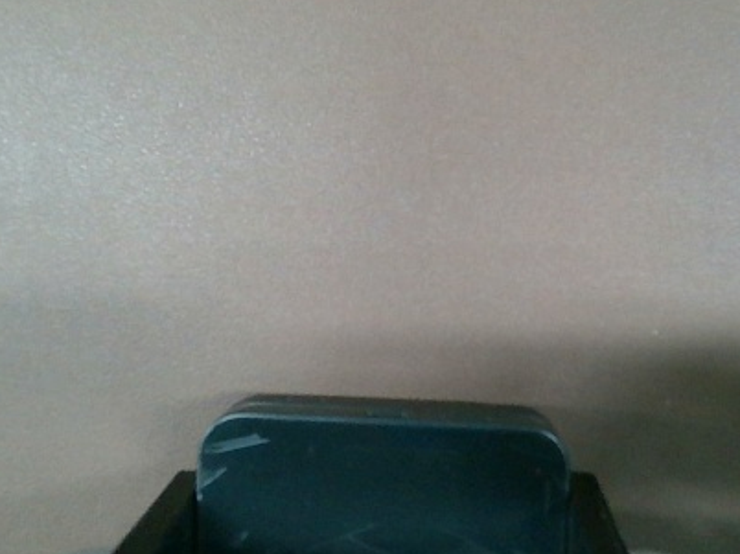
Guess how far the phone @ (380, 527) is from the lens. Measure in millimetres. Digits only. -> 141
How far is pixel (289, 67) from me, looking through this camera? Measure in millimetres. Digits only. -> 164
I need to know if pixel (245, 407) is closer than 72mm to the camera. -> no
